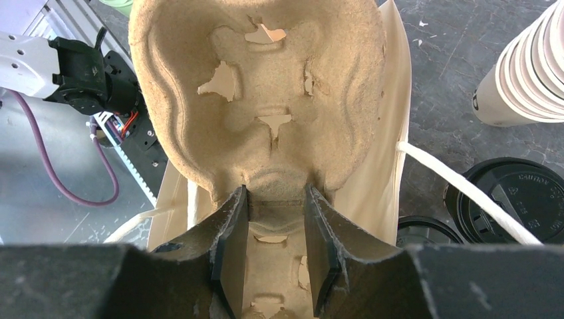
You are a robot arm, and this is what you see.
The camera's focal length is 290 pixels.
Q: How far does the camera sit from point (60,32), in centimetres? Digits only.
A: 57.5
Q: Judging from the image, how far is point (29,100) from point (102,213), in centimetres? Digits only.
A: 30.6
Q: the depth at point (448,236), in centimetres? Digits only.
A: 25.5
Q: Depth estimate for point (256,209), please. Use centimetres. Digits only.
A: 14.8
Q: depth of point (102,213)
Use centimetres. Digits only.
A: 52.0
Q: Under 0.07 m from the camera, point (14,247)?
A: Yes
